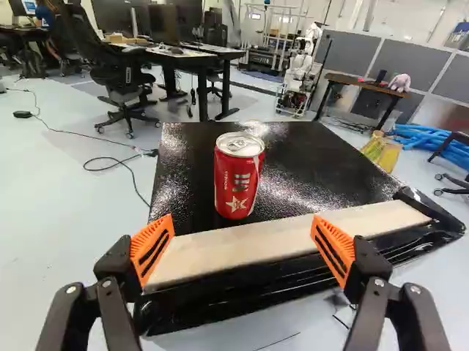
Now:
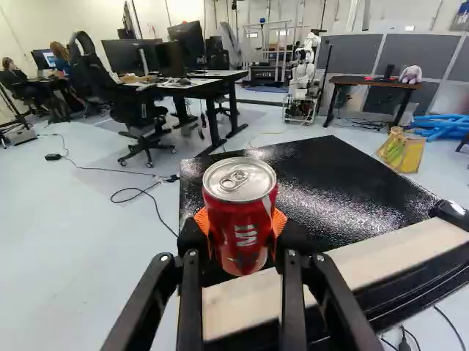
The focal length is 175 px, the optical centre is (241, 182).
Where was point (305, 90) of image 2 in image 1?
[300, 82]
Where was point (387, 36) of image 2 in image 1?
[384, 41]
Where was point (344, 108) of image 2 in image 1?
[334, 107]
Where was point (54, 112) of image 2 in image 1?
[28, 66]
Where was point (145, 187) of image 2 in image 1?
[123, 158]
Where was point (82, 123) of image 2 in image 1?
[58, 81]
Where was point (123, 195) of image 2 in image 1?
[98, 164]
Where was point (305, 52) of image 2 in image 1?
[306, 42]
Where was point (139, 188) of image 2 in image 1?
[116, 158]
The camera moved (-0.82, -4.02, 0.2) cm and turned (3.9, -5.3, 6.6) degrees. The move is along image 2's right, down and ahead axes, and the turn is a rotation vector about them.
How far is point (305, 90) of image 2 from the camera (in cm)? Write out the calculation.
Match in image 1: (300, 82)
Lens distortion: small
Corrected for the turn = (300, 82) rotated by (-3.9, 5.3, -6.6) degrees = (305, 87)
Parallax in y = 87 - 90 = -3 px, too small to triangulate
Depth by eye ≈ 260.2 cm
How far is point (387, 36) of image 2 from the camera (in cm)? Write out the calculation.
Match in image 1: (384, 41)
Lens distortion: too large to triangulate
Depth by eye ≈ 228.6 cm
